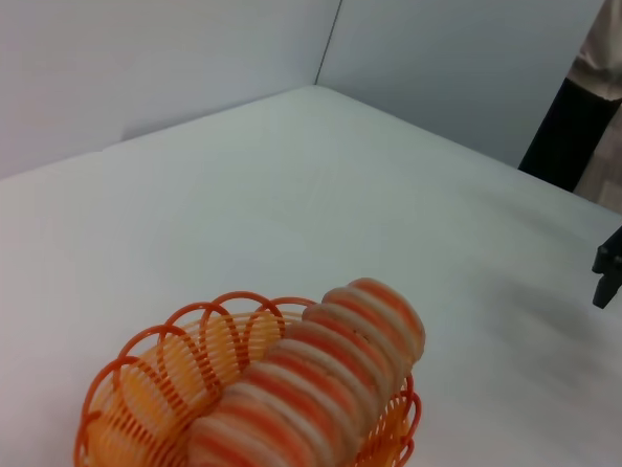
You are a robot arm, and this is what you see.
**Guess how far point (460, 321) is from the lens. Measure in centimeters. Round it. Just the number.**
47

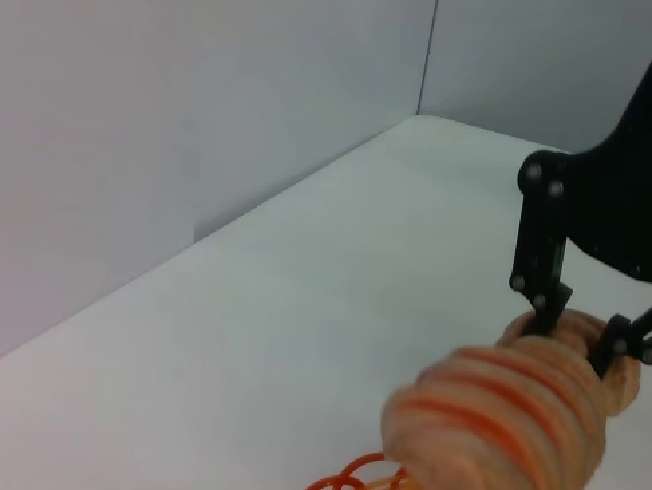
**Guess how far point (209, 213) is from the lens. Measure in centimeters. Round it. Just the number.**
59

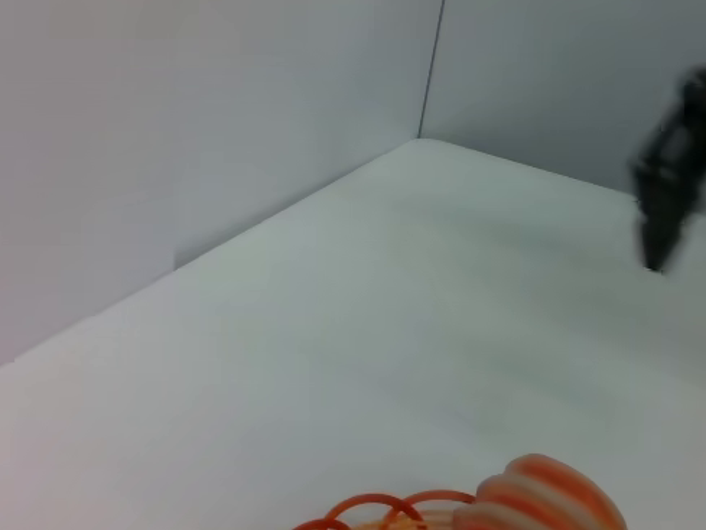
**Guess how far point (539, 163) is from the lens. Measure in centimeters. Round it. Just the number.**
85

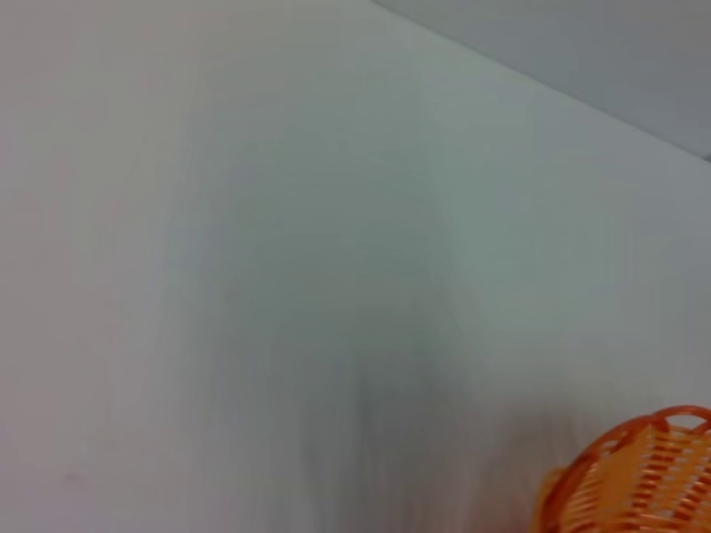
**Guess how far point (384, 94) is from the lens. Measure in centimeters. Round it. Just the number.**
29

